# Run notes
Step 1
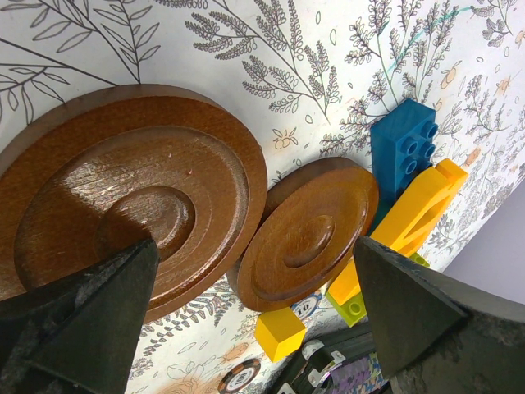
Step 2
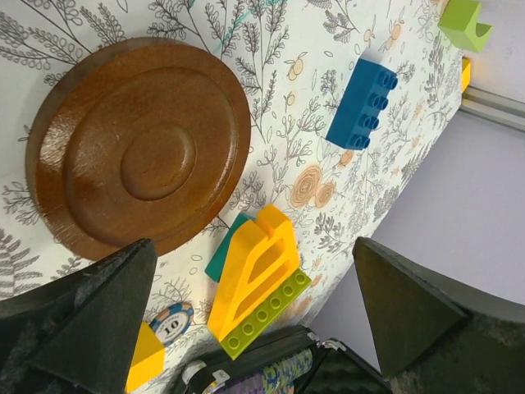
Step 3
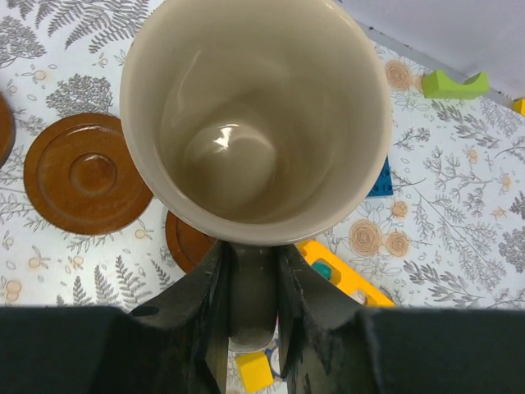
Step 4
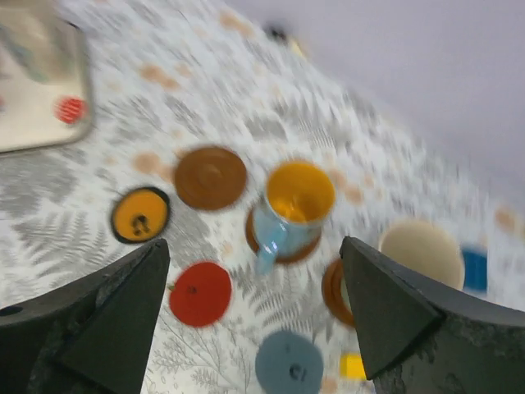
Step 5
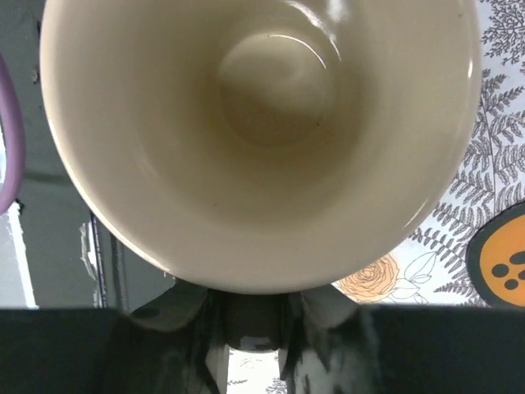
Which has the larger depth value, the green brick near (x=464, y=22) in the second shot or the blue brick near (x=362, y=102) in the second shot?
The green brick sits farther back.
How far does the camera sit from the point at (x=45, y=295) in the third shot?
It's 29.1 centimeters away.
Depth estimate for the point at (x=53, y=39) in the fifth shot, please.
The depth is 8.4 centimeters.
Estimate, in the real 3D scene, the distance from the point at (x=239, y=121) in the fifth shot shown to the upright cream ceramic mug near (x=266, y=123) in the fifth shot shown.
About 1.1 centimeters, straight-line.
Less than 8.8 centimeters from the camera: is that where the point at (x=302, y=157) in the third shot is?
No.
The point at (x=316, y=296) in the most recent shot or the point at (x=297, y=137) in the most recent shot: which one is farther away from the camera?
My answer is the point at (x=297, y=137) in the most recent shot.
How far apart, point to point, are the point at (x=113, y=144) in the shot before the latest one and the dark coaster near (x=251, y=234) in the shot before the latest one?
They're about 24.7 centimeters apart.
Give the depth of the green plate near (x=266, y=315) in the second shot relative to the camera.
About 29.7 centimeters from the camera.
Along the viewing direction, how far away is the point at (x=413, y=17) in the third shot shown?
The camera is 41.3 centimeters from the point at (x=413, y=17) in the third shot shown.
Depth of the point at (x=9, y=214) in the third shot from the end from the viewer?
Its depth is about 29.3 centimeters.
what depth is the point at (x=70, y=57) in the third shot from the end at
It's 32.8 centimeters away.
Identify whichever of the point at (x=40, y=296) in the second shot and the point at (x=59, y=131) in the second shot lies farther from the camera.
It would be the point at (x=59, y=131) in the second shot.
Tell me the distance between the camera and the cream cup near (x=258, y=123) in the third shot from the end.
Roughly 16.1 centimeters.
